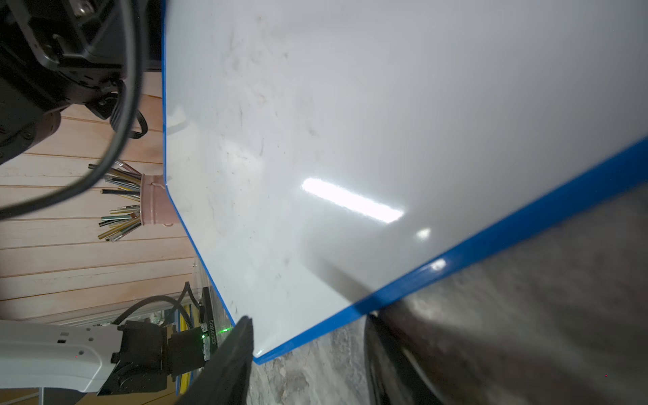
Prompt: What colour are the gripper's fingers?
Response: The gripper's fingers are black.

Prompt: How far is pixel <392, 64> from me, looking through this camera, in cm? Return JSON.
Response: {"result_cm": 6.3}

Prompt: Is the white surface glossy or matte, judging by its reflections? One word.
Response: Glossy

Prompt: Assess if pixel <226, 299> is at a larger distance from the camera than pixel <438, 201>. Return JSON.
Response: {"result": true}

Prompt: Give me the range from the camera to pixel <343, 168>. Answer in cm. Return JSON.
Response: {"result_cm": 8.4}

Prompt: distance from camera to the whiteboard located at <350, 140>, in cm? Return JSON.
Response: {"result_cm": 7.9}

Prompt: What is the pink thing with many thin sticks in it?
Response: It is a pink holder full of what look like pencils.

